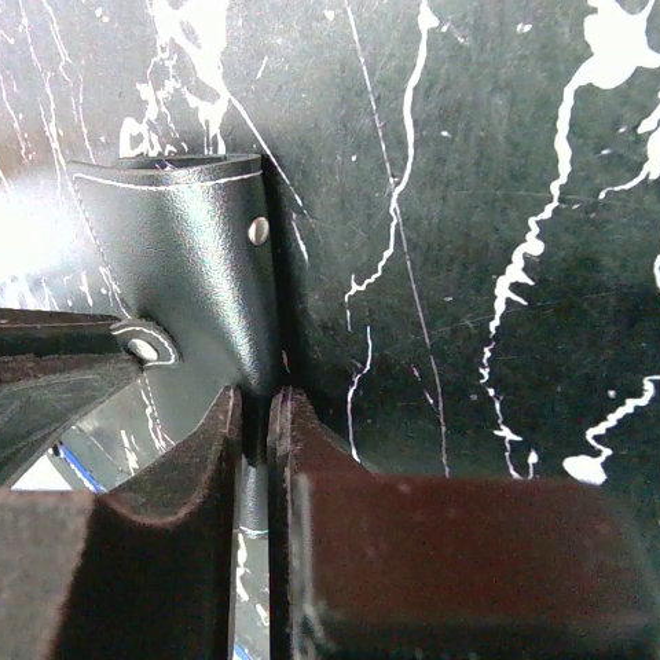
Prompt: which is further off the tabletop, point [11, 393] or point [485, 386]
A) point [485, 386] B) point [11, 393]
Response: B

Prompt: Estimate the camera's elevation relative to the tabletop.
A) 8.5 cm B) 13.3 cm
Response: A

